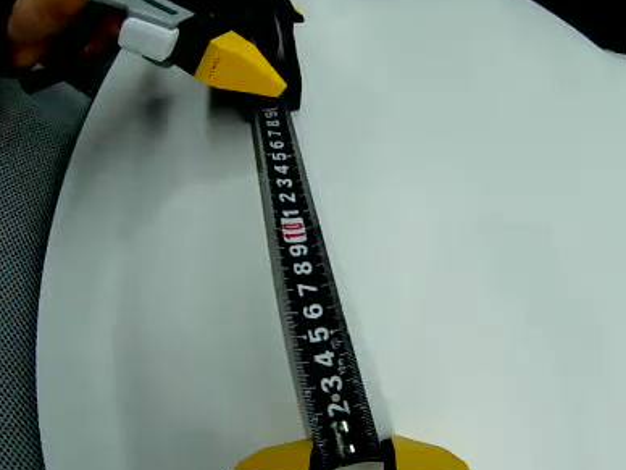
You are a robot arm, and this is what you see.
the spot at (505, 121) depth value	18.2 centimeters
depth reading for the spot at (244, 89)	18.1 centimeters
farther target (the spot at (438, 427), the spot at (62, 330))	the spot at (62, 330)
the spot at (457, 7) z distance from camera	28.9 centimeters
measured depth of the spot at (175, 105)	24.6 centimeters
